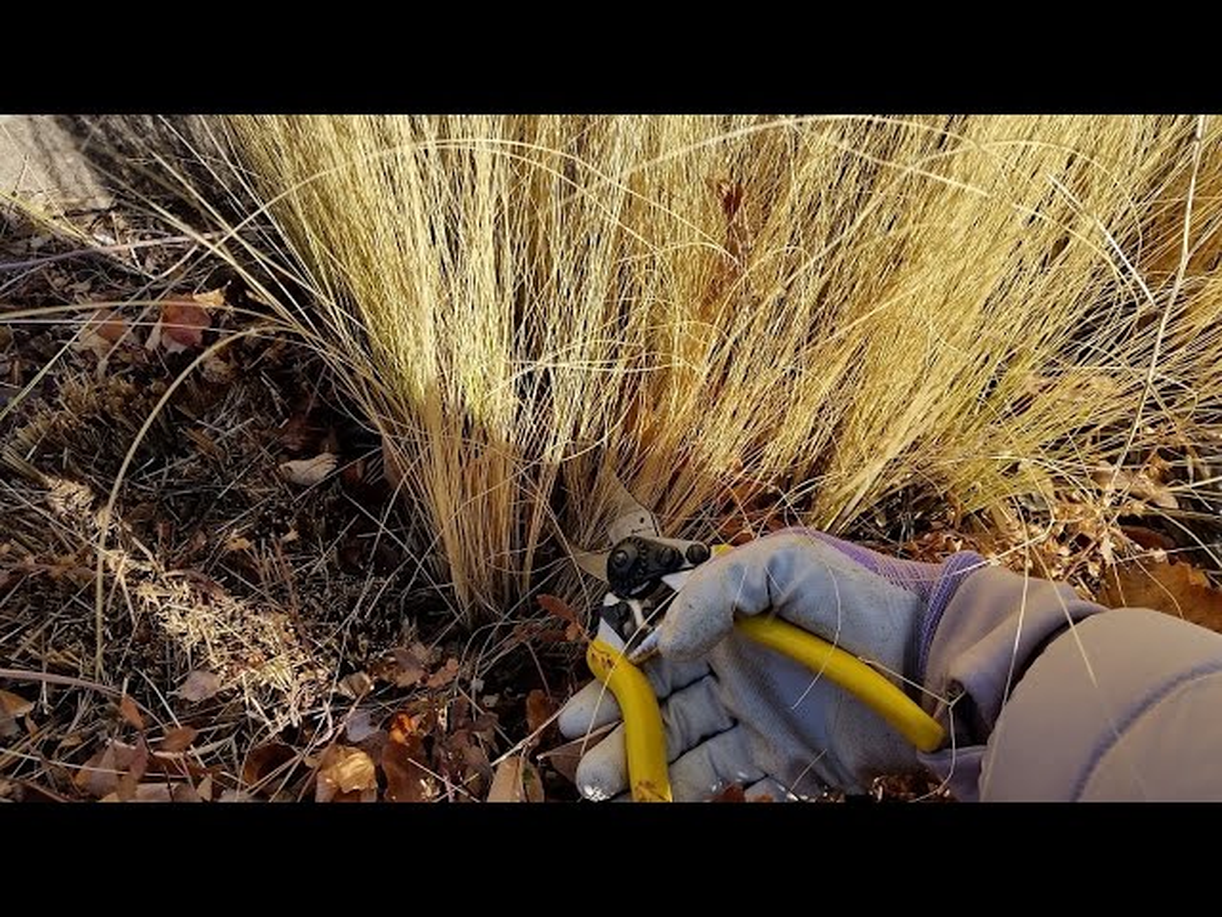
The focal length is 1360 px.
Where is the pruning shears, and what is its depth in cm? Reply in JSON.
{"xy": [634, 642], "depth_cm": 63.6}
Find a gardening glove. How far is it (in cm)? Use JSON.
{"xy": [766, 686], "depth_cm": 63.4}
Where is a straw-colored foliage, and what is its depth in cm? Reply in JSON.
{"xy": [743, 308], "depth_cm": 67.4}
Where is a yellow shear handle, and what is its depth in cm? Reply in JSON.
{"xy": [846, 677], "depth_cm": 58.3}
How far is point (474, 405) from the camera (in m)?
0.668
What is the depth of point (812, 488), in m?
0.722
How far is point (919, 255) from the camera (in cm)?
66.9
